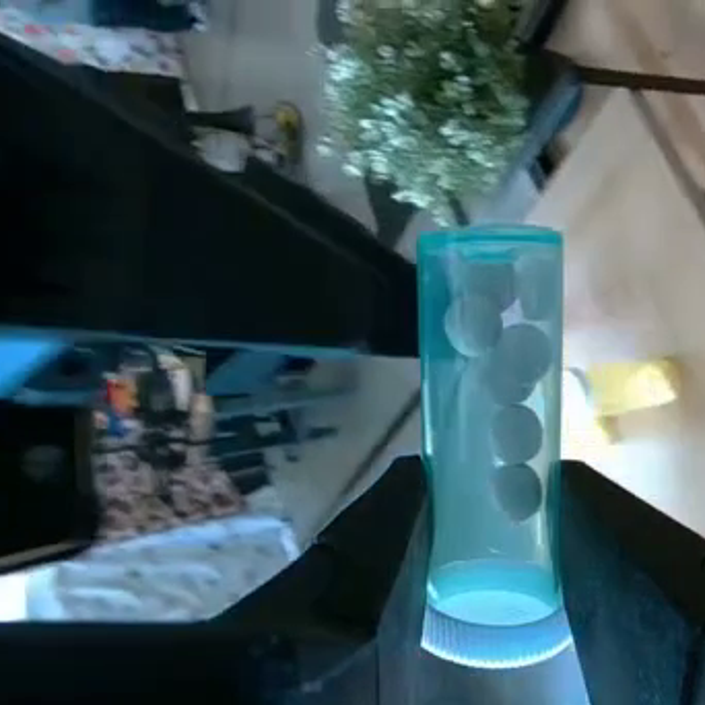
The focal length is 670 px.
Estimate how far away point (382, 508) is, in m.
0.09
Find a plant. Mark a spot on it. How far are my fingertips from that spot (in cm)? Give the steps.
Where the fingertips would meet: pixel (503, 493), depth ≈ 11.0 cm
Plant: pixel (425, 69), depth ≈ 45.9 cm
Ahead = object depth − fingertip depth = 45.9 − 11.0 = 34.9 cm
Right of the fingertips ≈ -2.1 cm
Down from the fingertips ≈ -23.1 cm
Distance = √(ahead² + right² + down²) = √(34.9² + (-2.1)² + (-23.1)²) = 41.9 cm
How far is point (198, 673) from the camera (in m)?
0.03
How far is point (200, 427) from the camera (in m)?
3.63
